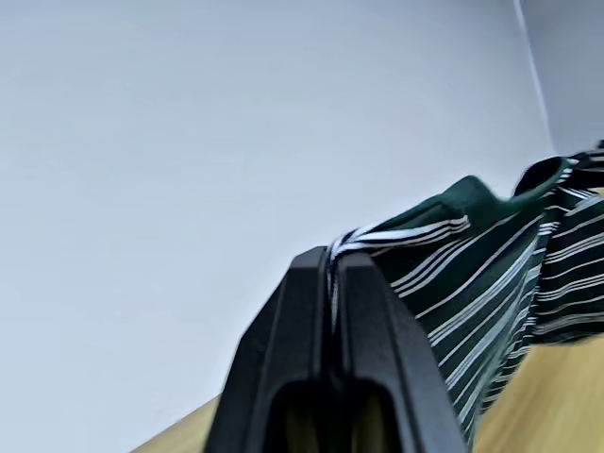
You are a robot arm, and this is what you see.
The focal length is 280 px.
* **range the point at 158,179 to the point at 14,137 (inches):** 9
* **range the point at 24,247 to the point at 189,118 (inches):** 16
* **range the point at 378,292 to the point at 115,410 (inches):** 30
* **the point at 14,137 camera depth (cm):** 50
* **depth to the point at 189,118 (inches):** 26
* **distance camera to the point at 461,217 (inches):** 4
